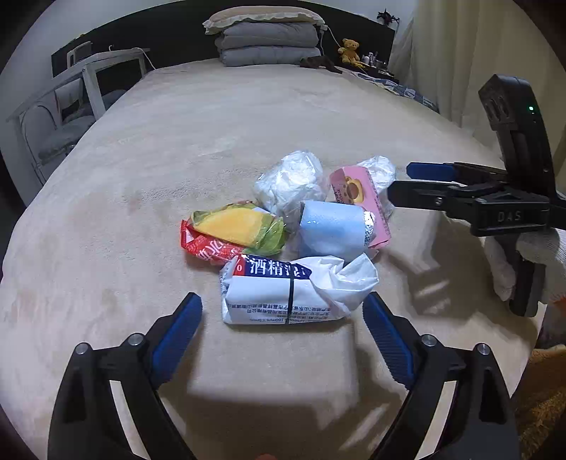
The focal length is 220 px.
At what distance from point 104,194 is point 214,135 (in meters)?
0.155

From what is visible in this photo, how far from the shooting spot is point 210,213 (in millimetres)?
146

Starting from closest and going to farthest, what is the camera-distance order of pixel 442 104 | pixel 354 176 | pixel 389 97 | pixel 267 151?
1. pixel 354 176
2. pixel 267 151
3. pixel 389 97
4. pixel 442 104

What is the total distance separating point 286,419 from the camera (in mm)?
87

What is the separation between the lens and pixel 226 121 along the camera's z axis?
0.933 ft

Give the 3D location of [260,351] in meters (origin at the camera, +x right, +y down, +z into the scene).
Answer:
(-0.014, 0.066, 0.113)

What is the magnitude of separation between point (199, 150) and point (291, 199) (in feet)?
0.477

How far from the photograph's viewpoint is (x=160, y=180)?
0.174 meters

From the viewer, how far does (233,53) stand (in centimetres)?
88.2

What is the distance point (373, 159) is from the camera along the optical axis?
0.607 feet

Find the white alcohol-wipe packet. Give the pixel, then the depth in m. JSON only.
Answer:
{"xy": [294, 294], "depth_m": 0.102}

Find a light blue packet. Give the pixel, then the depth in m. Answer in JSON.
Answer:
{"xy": [333, 230], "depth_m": 0.122}

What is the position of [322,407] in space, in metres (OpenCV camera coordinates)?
(0.021, 0.095, 0.093)

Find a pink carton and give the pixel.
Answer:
(364,202)

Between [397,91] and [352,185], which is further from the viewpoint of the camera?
[397,91]

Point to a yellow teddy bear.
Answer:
(350,50)

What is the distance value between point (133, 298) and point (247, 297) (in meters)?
0.090

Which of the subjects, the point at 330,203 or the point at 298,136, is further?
the point at 298,136

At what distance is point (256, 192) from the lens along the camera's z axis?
0.152 meters

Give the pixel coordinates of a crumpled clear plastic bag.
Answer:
[294, 177]

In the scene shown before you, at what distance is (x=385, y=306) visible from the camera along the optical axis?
0.092 meters

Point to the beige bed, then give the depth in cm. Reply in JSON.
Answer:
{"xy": [248, 117], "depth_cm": 29.8}

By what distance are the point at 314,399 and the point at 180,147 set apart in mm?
273
